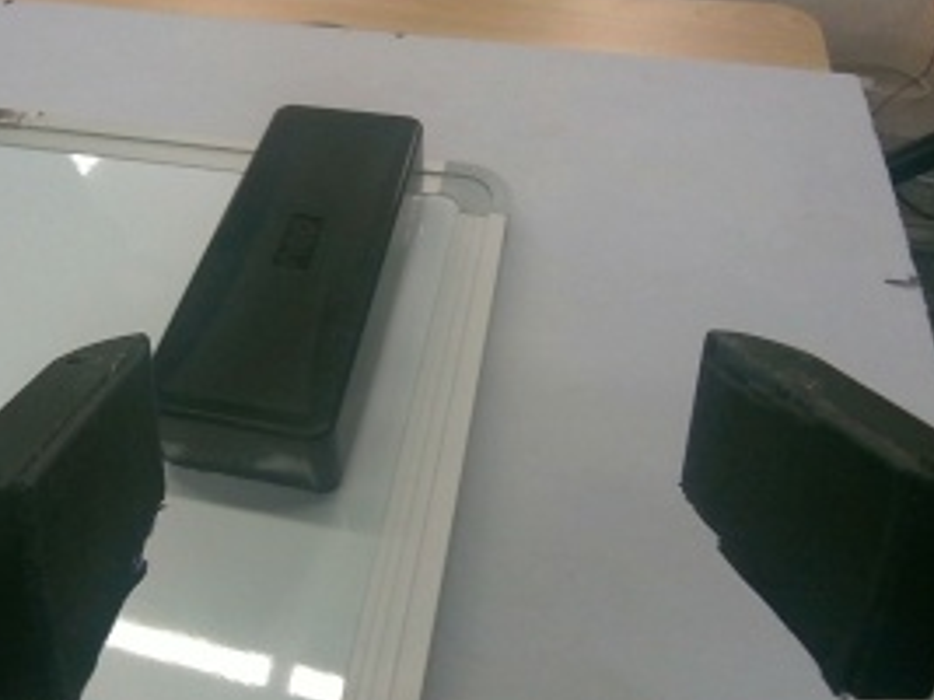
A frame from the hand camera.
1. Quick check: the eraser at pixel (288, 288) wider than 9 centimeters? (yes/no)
no
